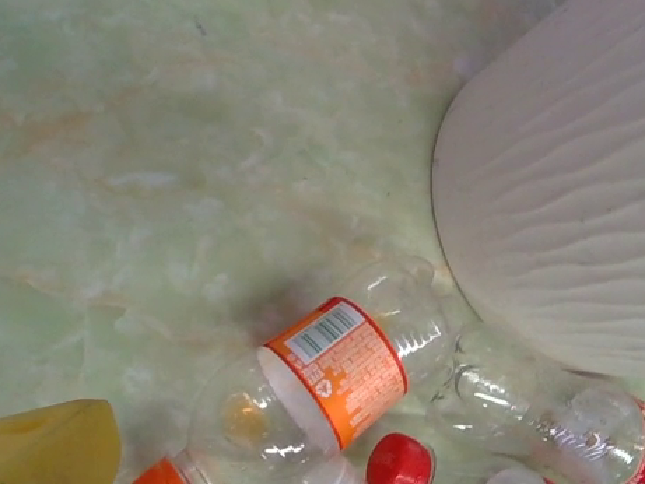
Query: If columns are counted from the image's right edge, is the mid-frame orange-labelled bottle at x=284, y=406's column number minus the red cap at x=399, y=465's negative or positive?
Result: positive
Query: In this frame rotated by 180 degrees, is the red cap at x=399, y=465 to the right or left of the mid-frame orange-labelled bottle at x=284, y=406?
Result: left
